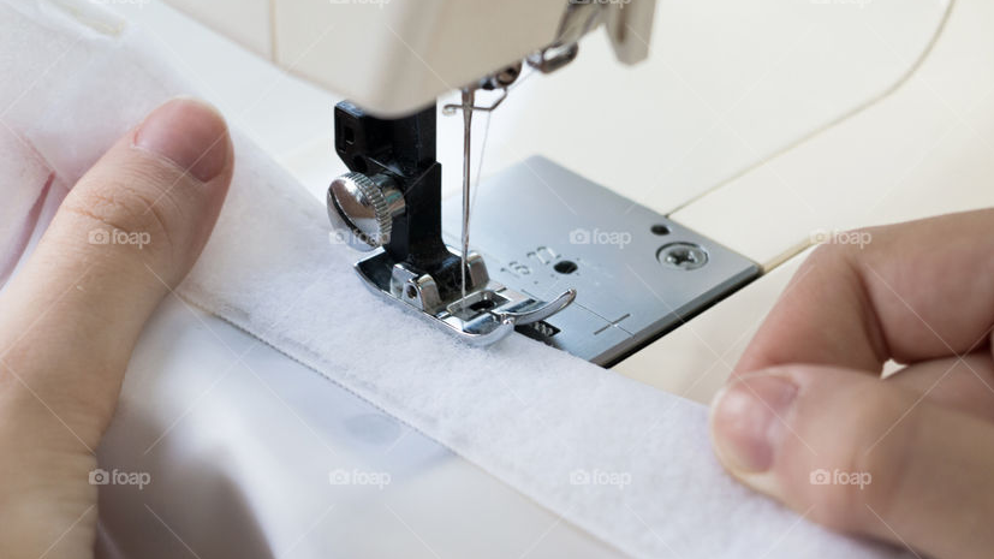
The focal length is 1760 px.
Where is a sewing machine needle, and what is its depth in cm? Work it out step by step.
Location: (465, 190)
Edge pixels: (463, 296), (468, 89)
Size in the image = √((468 − 463)² + (296 − 89)²) = 207 px
True size ≈ 2.7 cm
Distance = focal length × true size / size in the image = 1760 × 2.7 / 207 = 23.0 cm
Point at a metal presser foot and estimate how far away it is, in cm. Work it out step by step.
Location: (415, 231)
Edge pixels: (335, 111), (497, 339)
Size in the image = √((497 − 335)² + (339 − 111)²) = 280 px
True size ≈ 3.9 cm
Distance = focal length × true size / size in the image = 1760 × 3.9 / 280 = 24.5 cm
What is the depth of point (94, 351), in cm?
23.3
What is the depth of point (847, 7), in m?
0.330
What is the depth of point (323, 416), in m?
0.228
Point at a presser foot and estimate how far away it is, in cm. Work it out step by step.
Location: (459, 309)
Edge pixels: (358, 273), (553, 314)
Size in the image = √((553 − 358)² + (314 − 273)²) = 199 px
True size ≈ 2.8 cm
Distance = focal length × true size / size in the image = 1760 × 2.8 / 199 = 24.8 cm
